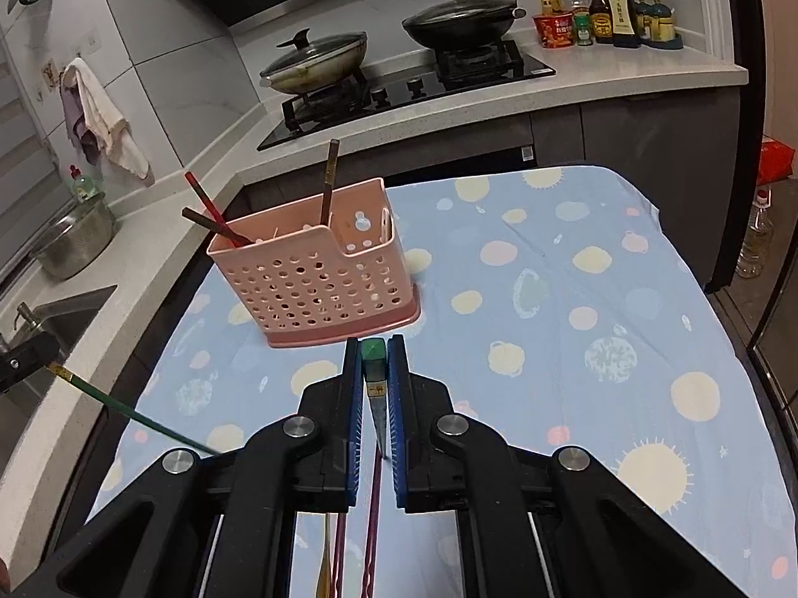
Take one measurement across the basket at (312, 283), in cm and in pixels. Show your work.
Real span: about 15.8 cm
Edges: (291, 203), (333, 341)
Apparent span = sqrt((333 - 291)^2 + (341 - 203)^2) = 144 px
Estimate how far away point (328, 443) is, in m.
0.07
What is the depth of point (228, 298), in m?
0.56
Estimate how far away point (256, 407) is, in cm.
37.9
